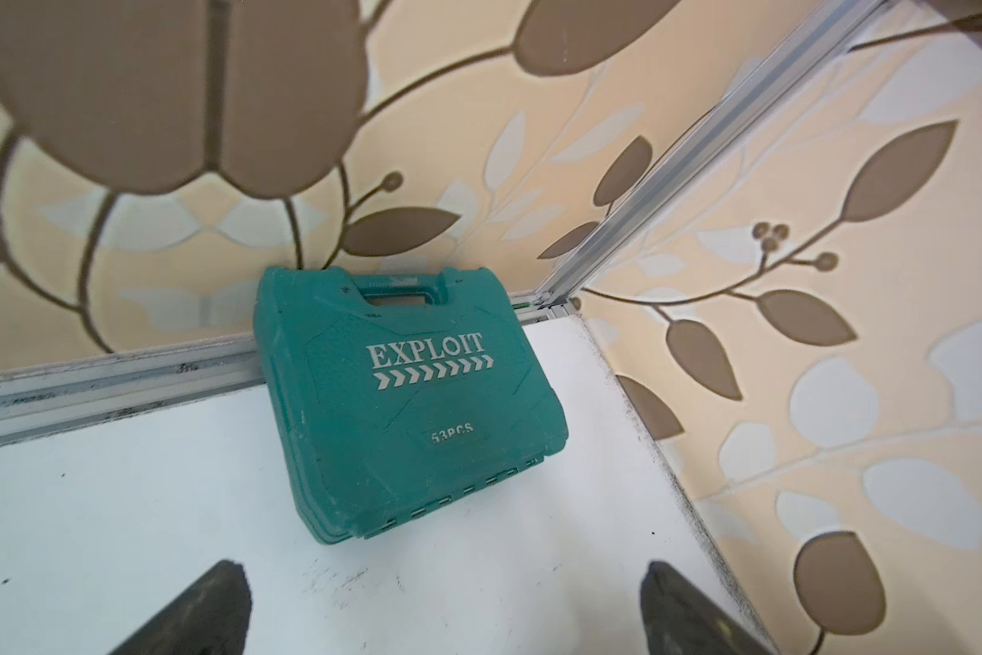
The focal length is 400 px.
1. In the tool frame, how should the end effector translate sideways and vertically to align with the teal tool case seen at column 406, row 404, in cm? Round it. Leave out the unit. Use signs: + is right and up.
(-3, -8)
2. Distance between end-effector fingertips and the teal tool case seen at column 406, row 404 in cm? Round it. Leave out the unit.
20
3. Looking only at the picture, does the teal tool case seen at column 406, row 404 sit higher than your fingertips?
yes
